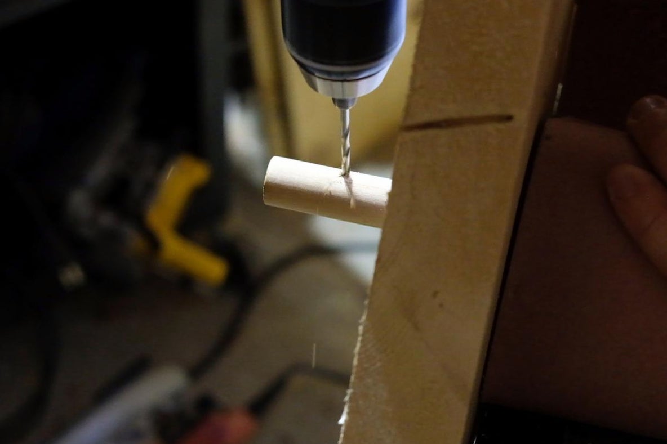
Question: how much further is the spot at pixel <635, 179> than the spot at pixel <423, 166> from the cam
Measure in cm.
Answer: 4.5 cm

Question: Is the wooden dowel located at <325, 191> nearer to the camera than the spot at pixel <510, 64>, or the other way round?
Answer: The spot at pixel <510, 64>

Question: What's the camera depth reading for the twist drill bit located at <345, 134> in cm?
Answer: 34.6 cm

